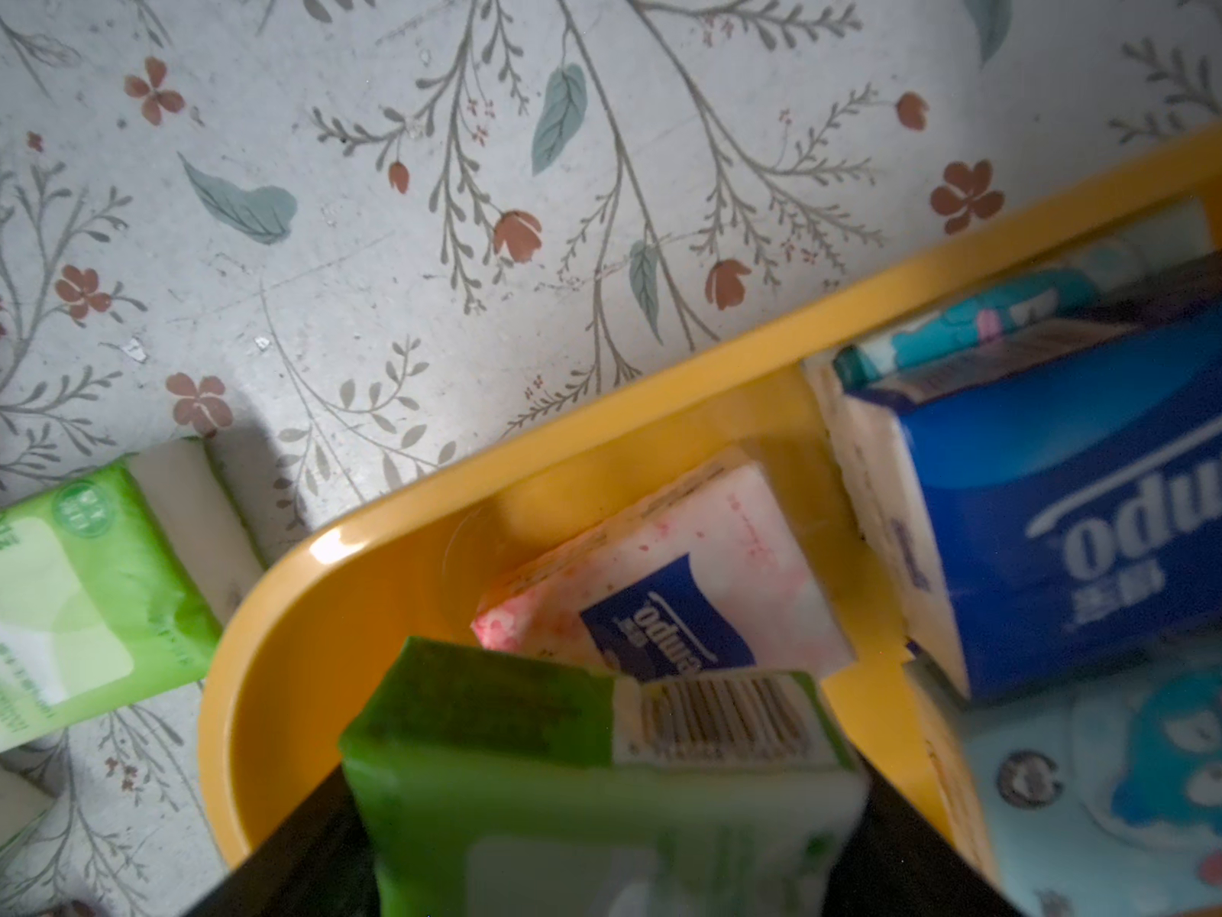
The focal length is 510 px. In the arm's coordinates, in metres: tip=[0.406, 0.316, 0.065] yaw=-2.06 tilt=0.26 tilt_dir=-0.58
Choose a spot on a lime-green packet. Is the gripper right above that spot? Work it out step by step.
Lime-green packet: at (65, 600)
Spot straight below the gripper: (611, 665)
Offset right in the picture: about -0.128 m
Offset up in the picture: about 0.011 m
Picture right, in the arm's axes = (cos(yaw), sin(yaw)) = (cos(-2.06), sin(-2.06)) = (-0.470, -0.883)
Picture up, in the arm's axes = (-sin(yaw), cos(yaw)) = (0.883, -0.470)
Move = offset right * picture right + offset up * picture up = -0.128 * (-0.470, -0.883) + 0.011 * (0.883, -0.470) = (0.070, 0.108) m
Target = tip + move = (0.406, 0.316) + (0.070, 0.108) = (0.476, 0.424) m
Length of the move = sqrt(0.070^2 + 0.108^2) = 0.129 m
Lined up (within 0.02 m)? 0.129 >= 0.02, so no
